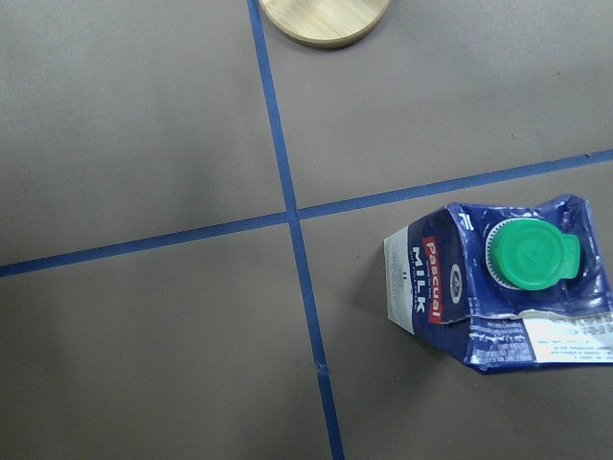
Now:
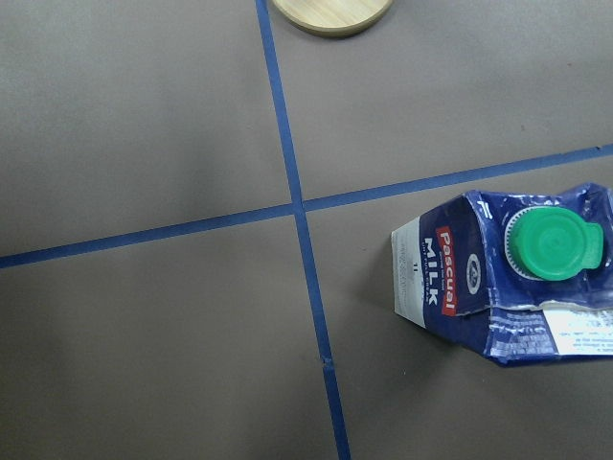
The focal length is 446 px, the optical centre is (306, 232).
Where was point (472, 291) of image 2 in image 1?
[455, 300]
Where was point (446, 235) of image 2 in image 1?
[432, 245]
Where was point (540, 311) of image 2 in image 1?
[520, 320]
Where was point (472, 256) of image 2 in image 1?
[454, 266]
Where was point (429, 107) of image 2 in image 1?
[420, 117]
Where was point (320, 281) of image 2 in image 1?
[314, 288]
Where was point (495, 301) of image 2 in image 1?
[475, 310]
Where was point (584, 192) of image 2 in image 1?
[563, 203]
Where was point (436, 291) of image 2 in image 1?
[423, 299]
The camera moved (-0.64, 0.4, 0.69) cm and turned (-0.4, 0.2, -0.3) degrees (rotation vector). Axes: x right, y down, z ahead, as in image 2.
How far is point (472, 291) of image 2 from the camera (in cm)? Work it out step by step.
Match in image 1: (455, 300)
Lens distortion: small
Without the rotation = (455, 300) rotated by (0.4, -0.2, 0.3) degrees = (453, 298)
Disparity in x = 453 − 472 = -19 px
Pixels from centre = 453 − 306 = 147 px
Depth = (focal length × move right − pixels from centre × move ahead) / disparity = (446 × (-0.64) − 147 × 0.69) / (-19) = (-285.44 − 101.43) / (-19) = -386.87 / (-19) = 20.4 cm
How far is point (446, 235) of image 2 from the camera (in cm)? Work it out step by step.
Match in image 1: (432, 245)
Lens distortion: small
Without the rotation = (432, 245) rotated by (0.4, -0.2, 0.3) degrees = (430, 243)
Disparity in x = 430 − 446 = -16 px
Pixels from centre = 430 − 306 = 124 px
Depth = (focal length × move right − pixels from centre × move ahead) / disparity = (446 × (-0.64) − 124 × 0.69) / (-16) = (-285.44 − 85.56) / (-16) = -371 / (-16) = 23.2 cm
